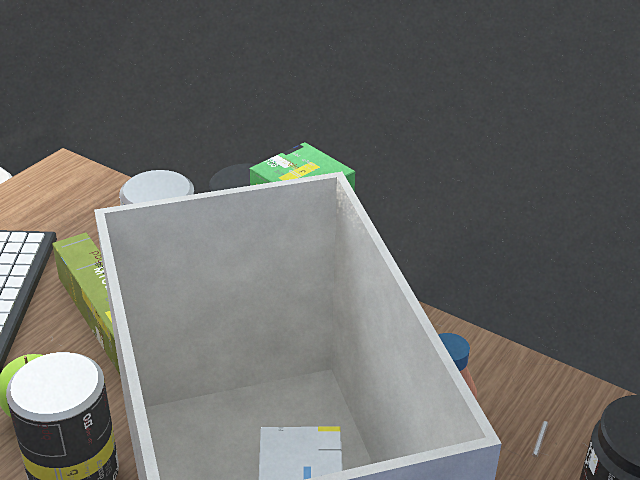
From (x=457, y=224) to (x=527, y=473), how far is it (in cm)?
164.5

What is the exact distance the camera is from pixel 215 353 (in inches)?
33.41

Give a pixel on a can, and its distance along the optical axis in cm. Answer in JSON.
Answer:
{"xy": [63, 419], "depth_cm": 71.4}

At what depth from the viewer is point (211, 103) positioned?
2.92 metres

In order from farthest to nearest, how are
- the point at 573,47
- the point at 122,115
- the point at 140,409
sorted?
1. the point at 573,47
2. the point at 122,115
3. the point at 140,409

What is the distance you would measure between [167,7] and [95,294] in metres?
2.74

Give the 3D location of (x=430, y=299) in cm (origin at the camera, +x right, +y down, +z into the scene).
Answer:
(25.4, 13.7, 219.3)

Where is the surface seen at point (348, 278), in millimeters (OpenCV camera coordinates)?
(24, 32, 791)

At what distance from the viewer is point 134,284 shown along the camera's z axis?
778 millimetres

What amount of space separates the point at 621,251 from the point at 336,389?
64.54 inches

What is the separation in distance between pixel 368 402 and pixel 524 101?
2.31 m

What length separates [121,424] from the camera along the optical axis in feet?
2.79

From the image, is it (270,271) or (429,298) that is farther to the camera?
(429,298)

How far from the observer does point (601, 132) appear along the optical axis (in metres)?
2.81

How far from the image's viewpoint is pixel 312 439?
0.74 m

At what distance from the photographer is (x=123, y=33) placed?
3.30 metres

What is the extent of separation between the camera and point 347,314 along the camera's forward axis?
2.668 feet

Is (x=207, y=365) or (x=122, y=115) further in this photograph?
(x=122, y=115)
